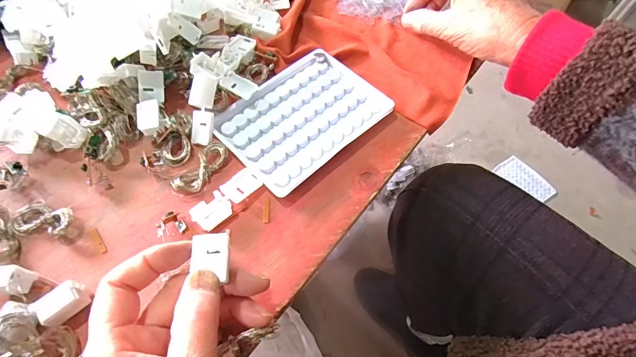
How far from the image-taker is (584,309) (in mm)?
292

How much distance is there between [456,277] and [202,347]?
0.779 ft

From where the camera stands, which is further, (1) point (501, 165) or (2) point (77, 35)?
(1) point (501, 165)

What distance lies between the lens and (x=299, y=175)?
282mm

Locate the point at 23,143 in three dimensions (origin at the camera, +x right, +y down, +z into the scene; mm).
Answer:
(-229, -27, 286)

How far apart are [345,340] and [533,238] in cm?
50.5

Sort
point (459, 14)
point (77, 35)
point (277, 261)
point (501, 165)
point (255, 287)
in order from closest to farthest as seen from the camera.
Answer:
1. point (255, 287)
2. point (277, 261)
3. point (77, 35)
4. point (459, 14)
5. point (501, 165)

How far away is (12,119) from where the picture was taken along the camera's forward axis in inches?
11.28

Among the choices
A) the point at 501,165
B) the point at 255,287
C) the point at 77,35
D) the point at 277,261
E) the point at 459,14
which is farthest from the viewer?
the point at 501,165

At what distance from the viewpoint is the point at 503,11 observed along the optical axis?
29.3 cm

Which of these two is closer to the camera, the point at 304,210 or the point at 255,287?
the point at 255,287

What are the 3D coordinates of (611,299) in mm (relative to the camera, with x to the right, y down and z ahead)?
(233, 97, 293)

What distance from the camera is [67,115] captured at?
0.289 meters

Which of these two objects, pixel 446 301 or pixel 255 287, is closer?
pixel 255 287

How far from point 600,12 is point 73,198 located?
1.517m

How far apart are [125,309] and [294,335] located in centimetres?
50.1

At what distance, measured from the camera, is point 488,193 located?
0.321 meters

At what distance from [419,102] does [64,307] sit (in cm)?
30.1

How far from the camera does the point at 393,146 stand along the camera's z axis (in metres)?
0.304

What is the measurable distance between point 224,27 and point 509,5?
0.855ft

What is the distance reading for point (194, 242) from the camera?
202 mm

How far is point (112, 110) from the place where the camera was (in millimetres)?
294

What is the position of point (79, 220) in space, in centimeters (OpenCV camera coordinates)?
(-17.5, 3.1, 27.1)
